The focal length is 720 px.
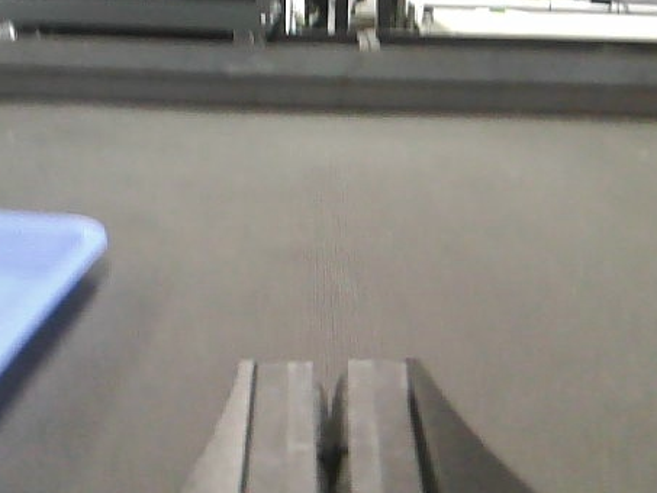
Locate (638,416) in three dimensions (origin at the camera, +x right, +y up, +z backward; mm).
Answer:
(158, -87, -375)

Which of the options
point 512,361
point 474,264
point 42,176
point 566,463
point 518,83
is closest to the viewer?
point 566,463

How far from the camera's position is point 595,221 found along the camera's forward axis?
0.618 meters

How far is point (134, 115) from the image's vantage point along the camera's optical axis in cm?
91.6

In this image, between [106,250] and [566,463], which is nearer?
[566,463]

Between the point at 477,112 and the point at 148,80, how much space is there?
44.6 cm

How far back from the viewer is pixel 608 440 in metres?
0.358

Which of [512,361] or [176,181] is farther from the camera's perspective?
[176,181]

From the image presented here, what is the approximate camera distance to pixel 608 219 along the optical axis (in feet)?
2.039

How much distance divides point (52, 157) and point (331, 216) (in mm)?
328

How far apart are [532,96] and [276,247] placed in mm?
545

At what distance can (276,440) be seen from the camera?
95mm

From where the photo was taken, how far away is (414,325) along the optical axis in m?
0.455

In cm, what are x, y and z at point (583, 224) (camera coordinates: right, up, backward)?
(21.6, 1.9, -61.1)

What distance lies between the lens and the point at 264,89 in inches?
37.43

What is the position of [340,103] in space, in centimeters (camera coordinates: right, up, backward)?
(1.6, 19.3, -95.7)

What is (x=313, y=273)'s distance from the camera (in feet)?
1.704

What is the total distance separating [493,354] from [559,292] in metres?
0.100

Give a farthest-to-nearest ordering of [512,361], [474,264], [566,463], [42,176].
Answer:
1. [42,176]
2. [474,264]
3. [512,361]
4. [566,463]

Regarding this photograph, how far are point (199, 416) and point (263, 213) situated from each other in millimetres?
286

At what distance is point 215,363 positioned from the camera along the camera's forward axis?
41.0cm

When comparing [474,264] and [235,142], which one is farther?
[235,142]

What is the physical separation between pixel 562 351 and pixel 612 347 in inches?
1.27
